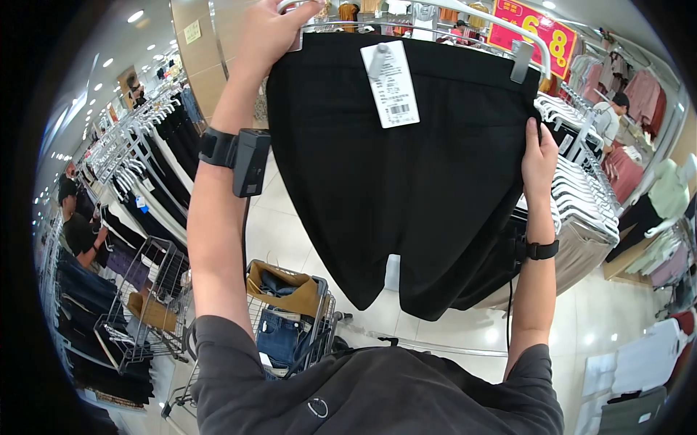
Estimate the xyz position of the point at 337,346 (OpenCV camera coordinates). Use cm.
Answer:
(-23.5, 79.4, 128.5)

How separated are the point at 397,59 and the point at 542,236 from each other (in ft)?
1.03

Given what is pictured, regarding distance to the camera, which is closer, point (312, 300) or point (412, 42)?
point (412, 42)

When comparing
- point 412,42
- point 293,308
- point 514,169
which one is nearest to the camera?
point 412,42

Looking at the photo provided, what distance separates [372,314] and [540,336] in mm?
1335

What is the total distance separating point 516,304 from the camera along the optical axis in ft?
1.03

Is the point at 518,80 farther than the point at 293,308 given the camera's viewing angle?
No

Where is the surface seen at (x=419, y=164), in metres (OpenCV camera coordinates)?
(0.064, -0.084, 0.297)

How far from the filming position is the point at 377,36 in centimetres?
17.6

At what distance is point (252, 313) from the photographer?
93.1 centimetres

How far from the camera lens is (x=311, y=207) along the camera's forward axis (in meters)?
0.38

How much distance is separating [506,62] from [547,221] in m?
0.23

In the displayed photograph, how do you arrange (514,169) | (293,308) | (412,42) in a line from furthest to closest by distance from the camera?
(293,308)
(514,169)
(412,42)

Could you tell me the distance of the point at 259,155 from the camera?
179 mm

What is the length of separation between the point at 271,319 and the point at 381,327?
2.764 ft

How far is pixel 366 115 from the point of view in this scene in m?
0.24

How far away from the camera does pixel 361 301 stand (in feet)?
2.67

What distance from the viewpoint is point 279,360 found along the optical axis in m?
0.76

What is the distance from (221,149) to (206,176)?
34 millimetres

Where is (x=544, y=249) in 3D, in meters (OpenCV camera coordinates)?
(0.263, 0.037, 0.268)

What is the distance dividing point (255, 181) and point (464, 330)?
5.736 feet

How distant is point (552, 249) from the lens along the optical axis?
0.27 m

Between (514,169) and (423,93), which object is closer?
(423,93)
